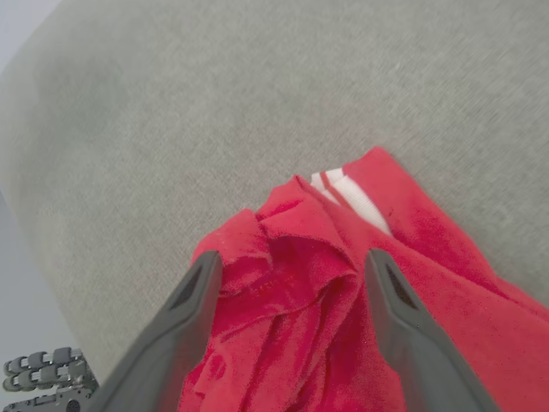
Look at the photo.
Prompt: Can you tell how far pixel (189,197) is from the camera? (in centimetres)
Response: 25.6

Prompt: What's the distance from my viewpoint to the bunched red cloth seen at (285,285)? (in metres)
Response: 0.136

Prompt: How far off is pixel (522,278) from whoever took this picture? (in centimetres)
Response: 16.8

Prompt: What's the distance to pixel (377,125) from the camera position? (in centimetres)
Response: 21.9

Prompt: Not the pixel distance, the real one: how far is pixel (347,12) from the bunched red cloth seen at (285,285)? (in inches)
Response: 8.7

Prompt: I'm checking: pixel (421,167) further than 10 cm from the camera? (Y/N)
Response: Y

